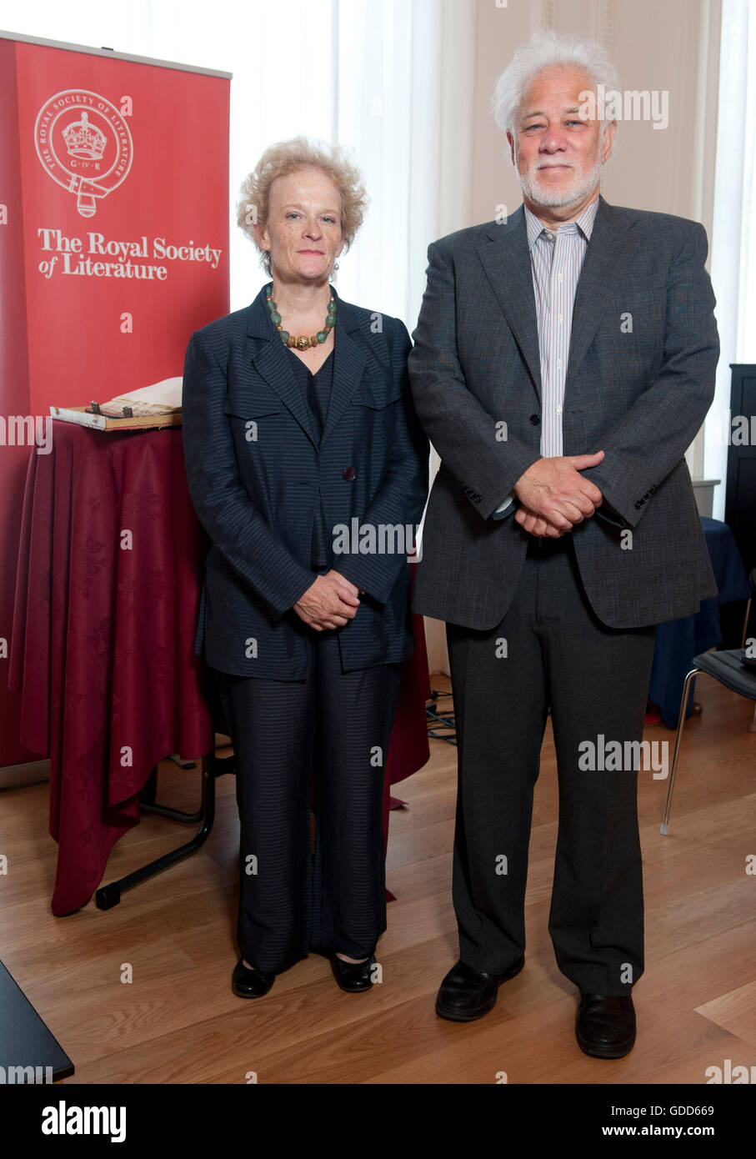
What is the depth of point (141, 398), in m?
2.51
